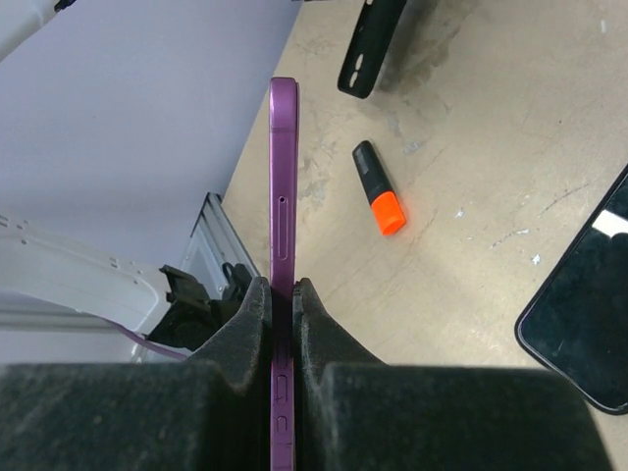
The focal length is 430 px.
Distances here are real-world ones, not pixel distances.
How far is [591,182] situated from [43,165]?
659mm

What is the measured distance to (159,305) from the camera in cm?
44.3

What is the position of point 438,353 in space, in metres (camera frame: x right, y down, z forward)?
(0.099, 0.095, 0.346)

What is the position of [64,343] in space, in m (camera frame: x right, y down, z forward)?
(-0.460, 0.200, 0.750)

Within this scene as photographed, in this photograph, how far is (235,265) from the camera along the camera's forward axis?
2.061 ft

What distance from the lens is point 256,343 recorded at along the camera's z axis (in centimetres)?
8.7

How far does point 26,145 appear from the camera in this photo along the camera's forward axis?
0.57m

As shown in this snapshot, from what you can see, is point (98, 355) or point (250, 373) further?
point (98, 355)

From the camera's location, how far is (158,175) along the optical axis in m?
0.69

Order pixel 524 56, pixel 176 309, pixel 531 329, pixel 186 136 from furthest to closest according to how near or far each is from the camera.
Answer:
pixel 186 136, pixel 176 309, pixel 524 56, pixel 531 329

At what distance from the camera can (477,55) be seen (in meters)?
0.36

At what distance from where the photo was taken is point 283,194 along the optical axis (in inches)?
4.85

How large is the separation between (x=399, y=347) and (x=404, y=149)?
182 mm

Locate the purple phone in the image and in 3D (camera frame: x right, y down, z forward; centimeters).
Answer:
(284, 177), at (-0.9, -1.7, 12.2)

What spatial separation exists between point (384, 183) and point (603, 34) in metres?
0.19

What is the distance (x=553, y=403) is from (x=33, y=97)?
2.221 feet

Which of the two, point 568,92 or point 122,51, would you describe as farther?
point 122,51

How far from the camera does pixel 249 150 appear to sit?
2.184 feet
